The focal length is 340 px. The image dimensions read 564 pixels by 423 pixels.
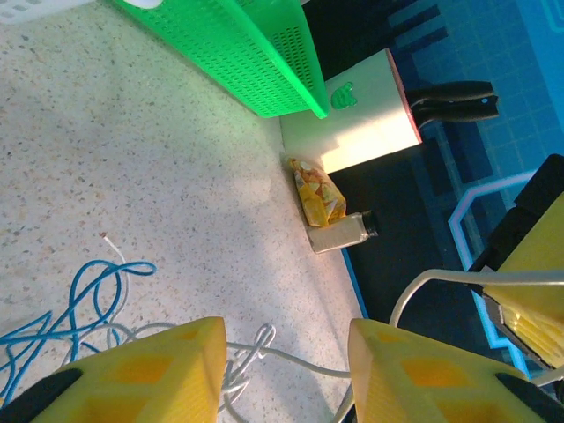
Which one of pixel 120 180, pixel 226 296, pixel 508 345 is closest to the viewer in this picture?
pixel 120 180

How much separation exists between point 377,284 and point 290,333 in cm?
34.5

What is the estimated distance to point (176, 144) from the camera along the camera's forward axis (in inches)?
13.60

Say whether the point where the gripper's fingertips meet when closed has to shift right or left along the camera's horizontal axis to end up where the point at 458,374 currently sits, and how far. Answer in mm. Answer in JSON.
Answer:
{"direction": "right", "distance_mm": 32}

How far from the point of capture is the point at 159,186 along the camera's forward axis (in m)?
0.308

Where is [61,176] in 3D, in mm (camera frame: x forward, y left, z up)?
(232, 151, 23)

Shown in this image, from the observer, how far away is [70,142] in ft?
0.802

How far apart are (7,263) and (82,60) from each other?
6.81 inches

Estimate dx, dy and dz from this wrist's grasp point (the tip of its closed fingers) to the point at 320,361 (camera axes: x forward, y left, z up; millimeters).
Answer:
(375, -51, -172)

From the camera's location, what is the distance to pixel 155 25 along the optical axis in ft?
1.063

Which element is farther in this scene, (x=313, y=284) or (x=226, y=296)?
(x=313, y=284)

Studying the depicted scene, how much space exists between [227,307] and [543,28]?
2.149 ft

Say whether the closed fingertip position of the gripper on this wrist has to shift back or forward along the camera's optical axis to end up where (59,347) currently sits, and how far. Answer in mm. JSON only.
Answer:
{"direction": "forward", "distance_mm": 107}

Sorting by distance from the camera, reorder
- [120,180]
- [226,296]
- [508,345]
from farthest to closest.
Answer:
[508,345] → [226,296] → [120,180]

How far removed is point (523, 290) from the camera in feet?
0.263

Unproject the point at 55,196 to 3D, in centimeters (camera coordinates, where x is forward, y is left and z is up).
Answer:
(22.4, 14.9, 0.9)

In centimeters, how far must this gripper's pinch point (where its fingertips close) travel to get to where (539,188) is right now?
11.6

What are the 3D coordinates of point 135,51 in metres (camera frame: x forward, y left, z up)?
(0.332, 0.143, 0.156)

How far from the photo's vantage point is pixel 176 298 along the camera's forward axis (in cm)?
28.7

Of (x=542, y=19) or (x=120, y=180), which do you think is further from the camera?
(x=542, y=19)

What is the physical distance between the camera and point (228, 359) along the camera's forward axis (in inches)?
12.49

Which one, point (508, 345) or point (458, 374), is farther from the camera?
point (508, 345)

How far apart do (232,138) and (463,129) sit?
0.435 meters

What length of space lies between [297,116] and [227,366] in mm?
412

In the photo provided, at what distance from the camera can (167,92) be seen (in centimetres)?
35.7

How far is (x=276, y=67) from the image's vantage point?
15.27 inches

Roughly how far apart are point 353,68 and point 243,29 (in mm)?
282
